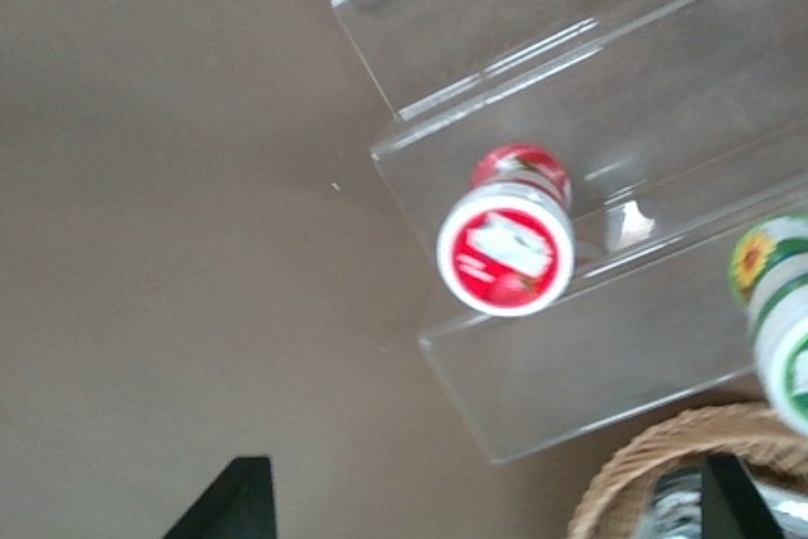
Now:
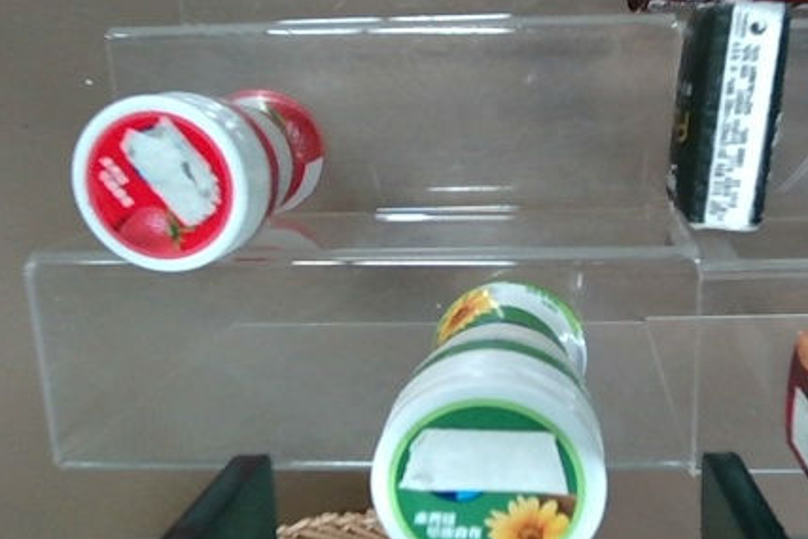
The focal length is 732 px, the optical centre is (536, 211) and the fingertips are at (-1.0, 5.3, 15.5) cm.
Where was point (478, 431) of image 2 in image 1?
out of view
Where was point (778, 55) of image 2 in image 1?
out of view
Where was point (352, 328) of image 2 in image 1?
[663, 296]
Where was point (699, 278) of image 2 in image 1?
out of view
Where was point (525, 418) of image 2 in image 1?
out of view
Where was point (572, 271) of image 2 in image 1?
out of view
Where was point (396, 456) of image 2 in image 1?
[784, 377]
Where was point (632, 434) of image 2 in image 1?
out of view
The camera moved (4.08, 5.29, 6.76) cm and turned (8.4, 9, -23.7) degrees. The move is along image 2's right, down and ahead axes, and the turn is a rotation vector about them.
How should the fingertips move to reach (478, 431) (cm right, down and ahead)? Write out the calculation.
Match in image 1: out of view, so can't triangulate
Depth: about 16.5 cm
Right of the camera = (x - centre x) * depth / focal length = (478 - 536) * 16.5 / 732 = -1.3 cm
Down from the camera = (y - centre y) * depth / focal length = (431 - 211) * 16.5 / 732 = 5.0 cm
Offset = (right, down, depth) - fingertips = (-1.3, 5.0, 16.5) - (-1.0, 5.3, 15.5) = (-0.3, -0.3, 1.0) cm
Between the fingers? maybe
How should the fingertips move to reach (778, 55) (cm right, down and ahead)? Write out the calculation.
Match in image 1: out of view, so can't triangulate
Depth: about 23.5 cm
Right of the camera = (x - centre x) * depth / focal length = (778 - 536) * 23.5 / 732 = 7.8 cm
Down from the camera = (y - centre y) * depth / focal length = (55 - 211) * 23.5 / 732 = -5.0 cm
Offset = (right, down, depth) - fingertips = (7.8, -5.0, 23.5) - (-1.0, 5.3, 15.5) = (8.8, -10.3, 8.0) cm
Between the fingers? no
